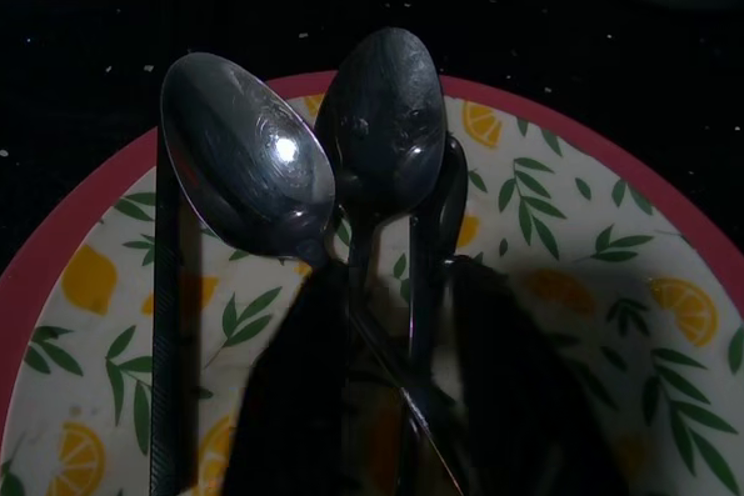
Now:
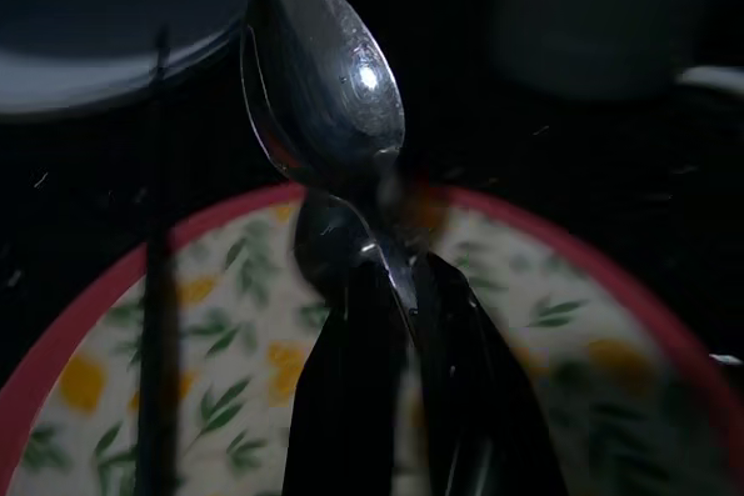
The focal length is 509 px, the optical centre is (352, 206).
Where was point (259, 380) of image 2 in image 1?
[287, 294]
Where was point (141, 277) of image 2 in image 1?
[154, 167]
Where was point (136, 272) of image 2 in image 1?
[151, 159]
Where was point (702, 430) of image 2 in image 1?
out of view
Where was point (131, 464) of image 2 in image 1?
[148, 372]
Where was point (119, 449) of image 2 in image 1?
[133, 356]
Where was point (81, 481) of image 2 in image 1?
[93, 387]
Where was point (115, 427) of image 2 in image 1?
[128, 332]
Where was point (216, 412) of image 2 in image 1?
[242, 324]
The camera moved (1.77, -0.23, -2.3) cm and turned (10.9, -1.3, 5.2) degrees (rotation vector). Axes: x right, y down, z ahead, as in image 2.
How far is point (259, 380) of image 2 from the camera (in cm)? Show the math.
Match in image 1: (287, 294)
Lens distortion: small
Corrected for the turn = (287, 294) rotated by (-10.9, 1.3, -5.2) degrees = (309, 403)
Shift in x = 309 − 259 = 50 px
Pixels from centre = 309 − 352 = -43 px
Depth = (focal length × move right − pixels from centre × move ahead) ÷ shift = (509 × 1.77 − (-43) × (-2.3)) ÷ 50 = (900.93 − 98.9) ÷ 50 = 802.03 ÷ 50 = 16.0 cm
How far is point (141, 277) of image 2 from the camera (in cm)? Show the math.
Match in image 1: (154, 167)
Lens distortion: small
Corrected for the turn = (154, 167) rotated by (-10.9, 1.3, -5.2) degrees = (168, 282)
Shift in x = 168 − 141 = 27 px
Pixels from centre = 168 − 352 = -184 px
Depth = (focal length × move right − pixels from centre × move ahead) ÷ shift = (509 × 1.77 − (-184) × (-2.3)) ÷ 27 = (900.93 − 423.2) ÷ 27 = 477.73 ÷ 27 = 17.7 cm
